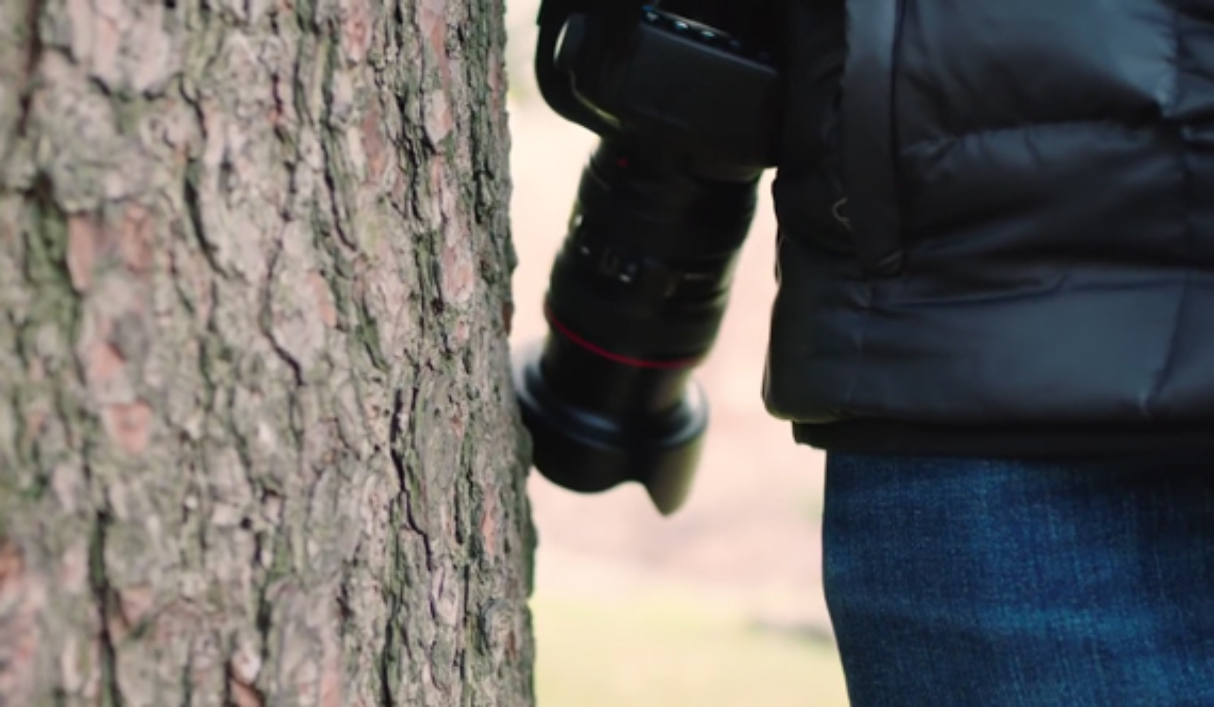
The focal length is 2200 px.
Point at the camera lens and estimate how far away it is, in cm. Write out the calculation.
Pixel: (631, 324)
Edges: (593, 490), (669, 158)
Size in the image = √((669 - 593)² + (490 - 158)²) = 341 px
Physical size ≈ 15.5 cm
Distance from the camera = focal length · physical size / size in the image = 2200 · 15.5 / 341 = 100.0 cm
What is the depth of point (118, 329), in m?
0.735
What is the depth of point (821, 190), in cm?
83.4
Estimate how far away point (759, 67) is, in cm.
88.0
